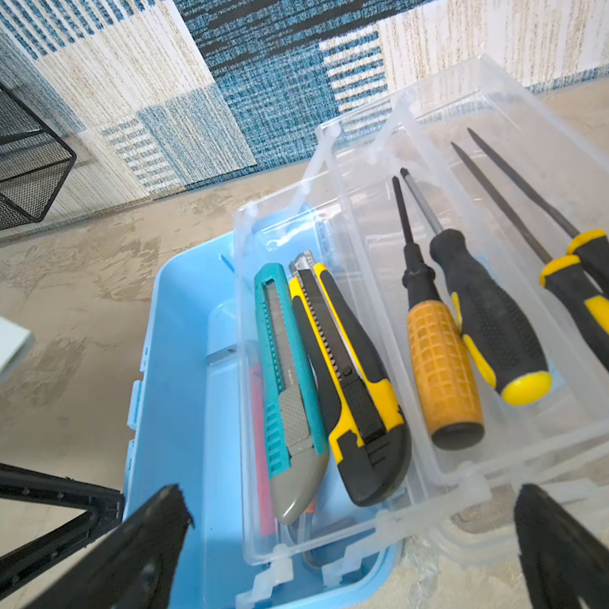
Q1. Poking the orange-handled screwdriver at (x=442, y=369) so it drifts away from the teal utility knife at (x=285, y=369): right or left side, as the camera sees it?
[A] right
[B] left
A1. B

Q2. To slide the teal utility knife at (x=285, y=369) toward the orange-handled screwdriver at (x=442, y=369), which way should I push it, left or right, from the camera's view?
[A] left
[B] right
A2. B

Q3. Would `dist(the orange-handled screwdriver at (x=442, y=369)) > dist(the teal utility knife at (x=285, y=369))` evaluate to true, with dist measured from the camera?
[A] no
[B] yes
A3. A

